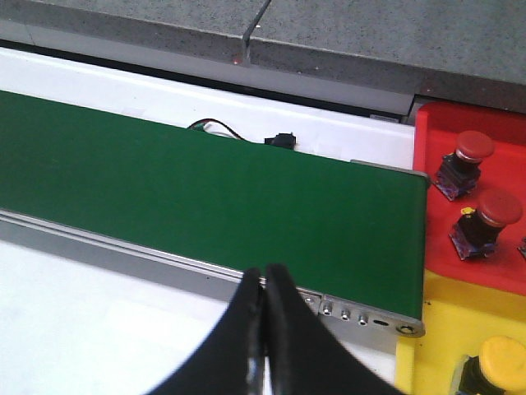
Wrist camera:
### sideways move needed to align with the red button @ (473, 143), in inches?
8.3 inches right

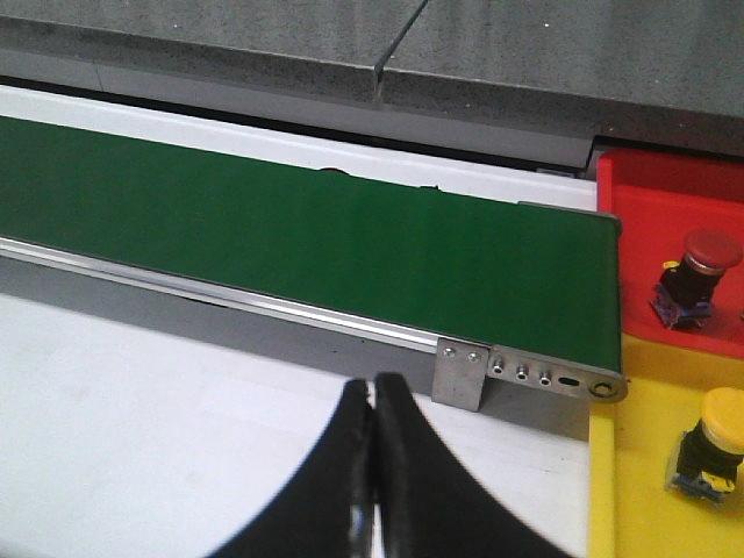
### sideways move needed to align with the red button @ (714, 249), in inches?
9.3 inches right

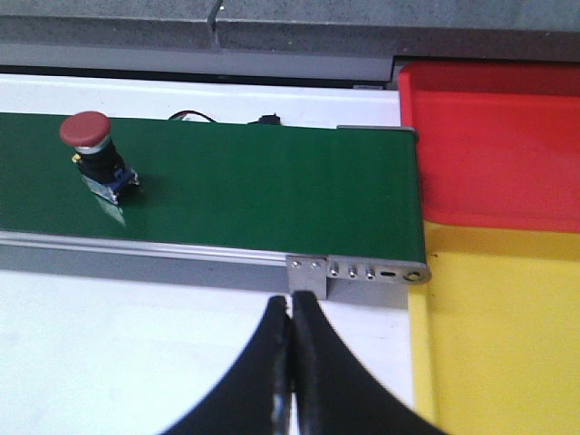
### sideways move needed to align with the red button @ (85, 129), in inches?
6.3 inches left

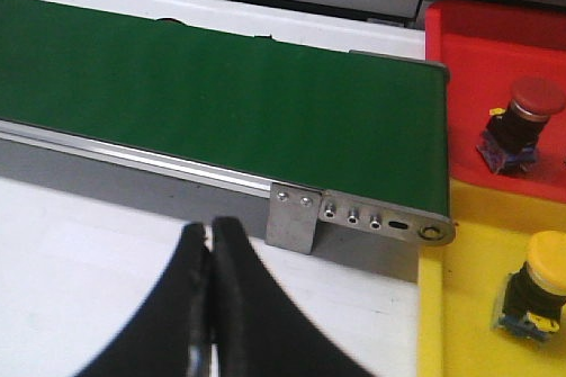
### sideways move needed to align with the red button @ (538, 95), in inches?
9.2 inches right

